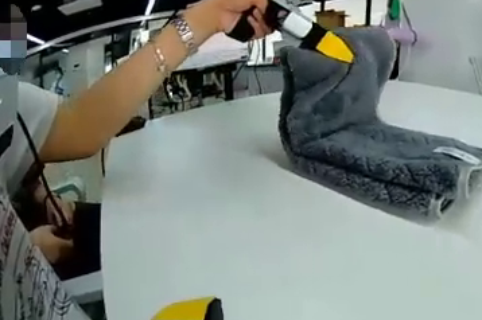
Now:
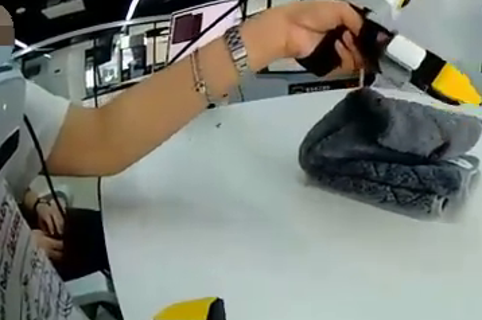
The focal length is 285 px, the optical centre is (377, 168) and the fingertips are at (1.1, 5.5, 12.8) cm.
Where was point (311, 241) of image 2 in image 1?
[306, 237]
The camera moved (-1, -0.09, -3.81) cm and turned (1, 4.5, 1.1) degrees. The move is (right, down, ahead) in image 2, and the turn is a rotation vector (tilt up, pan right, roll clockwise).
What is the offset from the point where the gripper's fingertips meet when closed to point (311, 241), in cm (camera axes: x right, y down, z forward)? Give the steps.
Same point in image 1: (306, 237)
Lens distortion: small
Corrected for the turn = (306, 237) rotated by (-1, -4.5, -1.1) degrees = (283, 246)
Shift in x = 283 - 311 = -28 px
Pixels from centre = 283 - 377 = -94 px
Depth = (focal length * move right - pixels from centre * move ahead) / shift = (285 * (-1) - (-94) * (-3.81)) / (-28) = (-285 - 358.14) / (-28) = -643.14 / (-28) = 23.0 cm
Right of the camera ~ -5.5 cm
Down from the camera ~ 6.1 cm
Offset = (right, down, depth) - fingertips = (-5.5, 6.1, 23.0) - (1.1, 5.5, 12.8) = (-6.6, 0.6, 10.2) cm
Between the fingers? no
